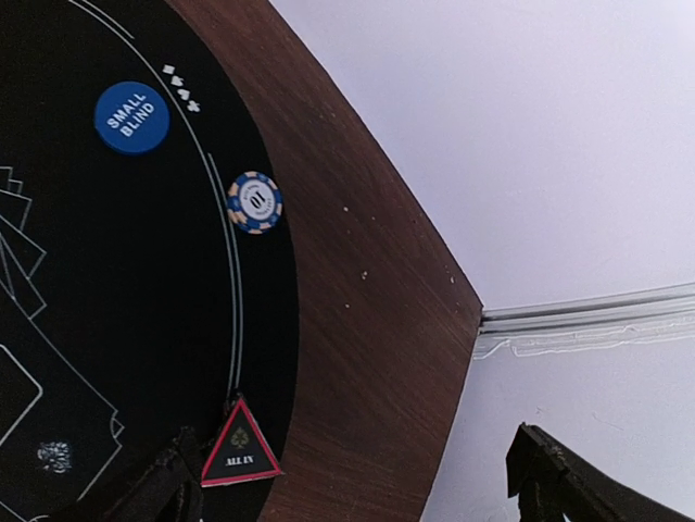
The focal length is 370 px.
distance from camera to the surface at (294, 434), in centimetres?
24 centimetres
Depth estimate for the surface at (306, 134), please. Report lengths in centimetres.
30 centimetres
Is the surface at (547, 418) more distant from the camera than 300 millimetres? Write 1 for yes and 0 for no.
1
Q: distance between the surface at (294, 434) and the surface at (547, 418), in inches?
13 inches
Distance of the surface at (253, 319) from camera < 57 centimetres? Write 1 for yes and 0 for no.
1
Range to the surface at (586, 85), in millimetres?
250 millimetres
